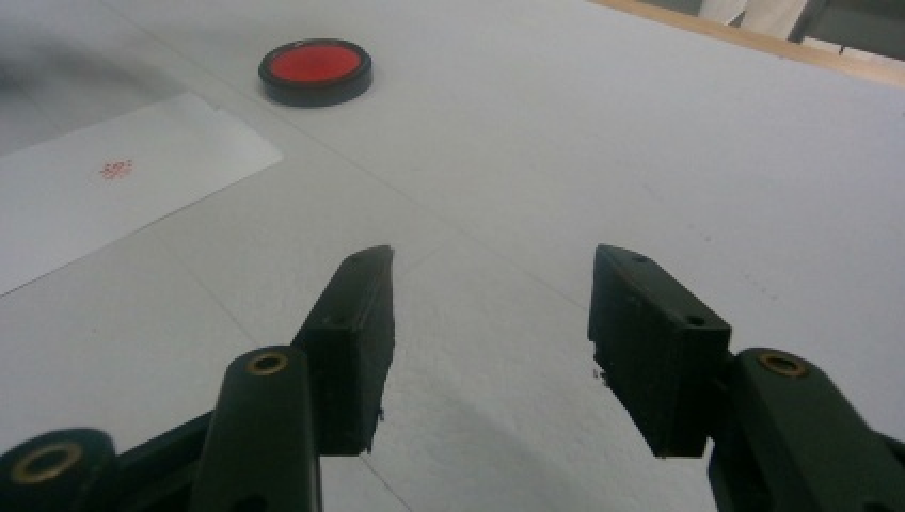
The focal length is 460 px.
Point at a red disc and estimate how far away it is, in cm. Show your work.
Position in the image: (312, 62)
Edges: (270, 64), (359, 64)
Apparent size = 359 - 270 = 89 px
Real size ≈ 5.6 cm
Depth = focal length · real size / apparent size = 460 · 5.6 / 89 = 28.9 cm
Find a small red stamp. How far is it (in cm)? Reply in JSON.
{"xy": [118, 169], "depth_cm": 22.8}
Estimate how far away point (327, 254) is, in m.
0.19
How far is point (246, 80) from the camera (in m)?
0.29
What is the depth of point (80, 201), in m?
0.21
